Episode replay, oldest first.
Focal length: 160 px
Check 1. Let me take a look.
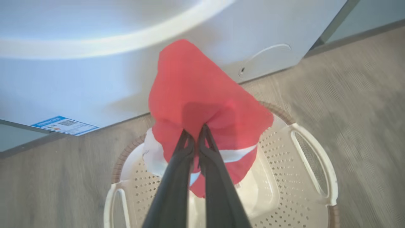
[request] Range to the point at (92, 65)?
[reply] 8.1 in
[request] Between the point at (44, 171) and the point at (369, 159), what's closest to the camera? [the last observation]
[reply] The point at (369, 159)
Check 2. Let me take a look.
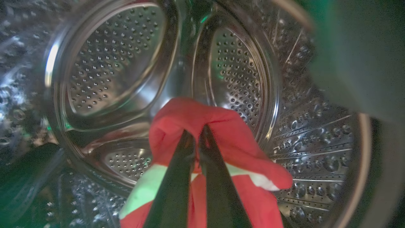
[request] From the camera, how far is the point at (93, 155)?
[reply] 13.7 in
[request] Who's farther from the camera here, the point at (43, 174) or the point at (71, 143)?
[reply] The point at (71, 143)
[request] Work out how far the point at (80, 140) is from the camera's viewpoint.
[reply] 13.1 in
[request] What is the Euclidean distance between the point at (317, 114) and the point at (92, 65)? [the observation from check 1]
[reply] 19.6 in
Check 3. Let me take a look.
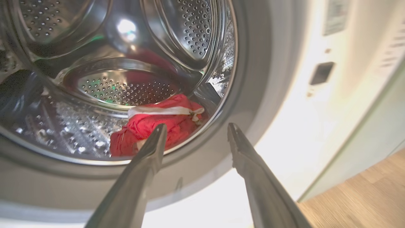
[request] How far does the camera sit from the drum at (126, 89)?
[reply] 18.9 in
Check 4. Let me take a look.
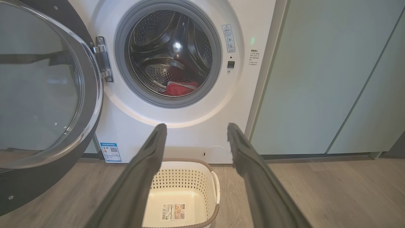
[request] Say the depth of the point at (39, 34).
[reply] 11.0 in
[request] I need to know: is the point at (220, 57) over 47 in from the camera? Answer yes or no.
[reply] No
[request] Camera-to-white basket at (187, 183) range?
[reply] 24.7 in
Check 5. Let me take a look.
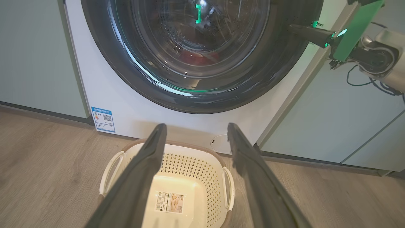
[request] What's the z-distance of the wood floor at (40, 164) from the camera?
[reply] 19.2 in
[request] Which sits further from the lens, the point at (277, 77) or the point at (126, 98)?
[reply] The point at (126, 98)
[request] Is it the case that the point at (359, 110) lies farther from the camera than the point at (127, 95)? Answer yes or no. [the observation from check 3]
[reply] No
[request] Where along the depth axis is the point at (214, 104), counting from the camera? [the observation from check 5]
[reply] 17.5 in
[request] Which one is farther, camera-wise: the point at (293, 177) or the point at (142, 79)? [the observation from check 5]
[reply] The point at (293, 177)
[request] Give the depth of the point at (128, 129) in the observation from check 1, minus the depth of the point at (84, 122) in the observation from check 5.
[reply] -7.5 in
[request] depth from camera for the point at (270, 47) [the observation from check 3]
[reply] 5.0 in
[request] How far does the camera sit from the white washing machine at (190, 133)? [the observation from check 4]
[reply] 25.2 in
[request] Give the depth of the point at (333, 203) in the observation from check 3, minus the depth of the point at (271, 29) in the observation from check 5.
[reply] 6.0 in
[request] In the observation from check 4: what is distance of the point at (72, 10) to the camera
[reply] 13.5 in
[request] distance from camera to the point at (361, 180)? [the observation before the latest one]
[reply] 28.7 in
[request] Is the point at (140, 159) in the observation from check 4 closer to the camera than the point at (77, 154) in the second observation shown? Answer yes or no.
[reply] Yes
